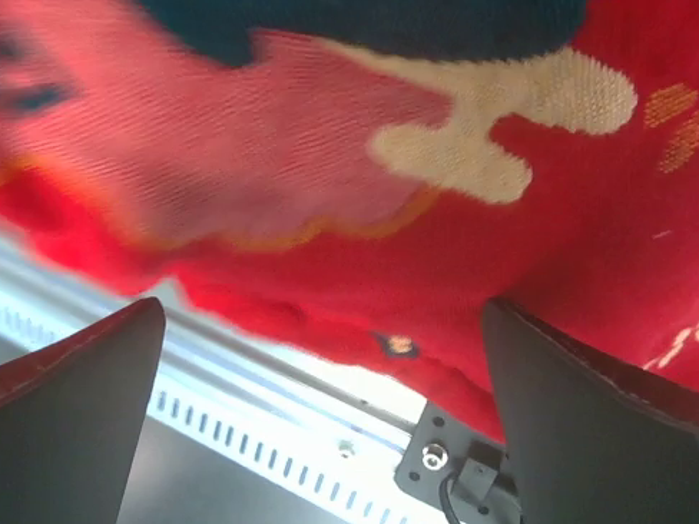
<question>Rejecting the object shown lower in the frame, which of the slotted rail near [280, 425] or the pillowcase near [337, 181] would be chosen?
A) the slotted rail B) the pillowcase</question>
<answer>B) the pillowcase</answer>
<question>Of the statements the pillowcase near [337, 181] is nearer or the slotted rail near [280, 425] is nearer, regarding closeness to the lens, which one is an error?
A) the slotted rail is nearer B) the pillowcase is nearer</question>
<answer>A) the slotted rail is nearer</answer>
